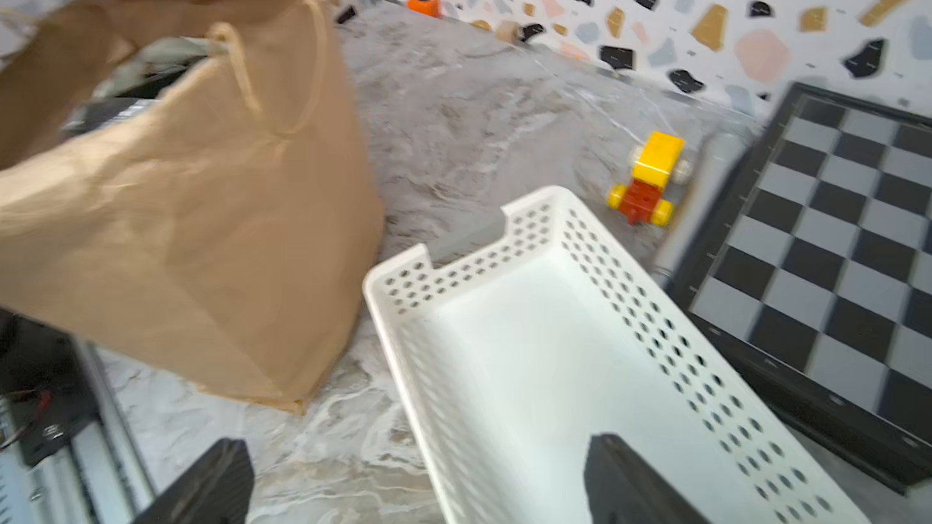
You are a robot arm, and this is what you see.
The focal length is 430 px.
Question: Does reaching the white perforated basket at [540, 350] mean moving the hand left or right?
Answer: right

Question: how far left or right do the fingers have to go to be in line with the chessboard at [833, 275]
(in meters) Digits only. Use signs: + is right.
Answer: +0.340

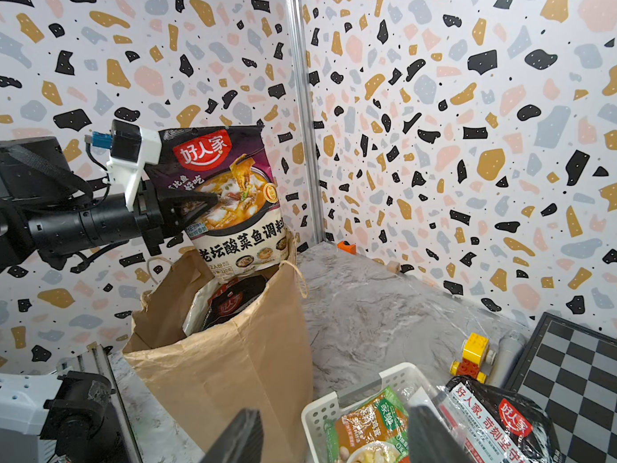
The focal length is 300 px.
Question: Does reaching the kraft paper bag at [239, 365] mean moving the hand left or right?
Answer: left

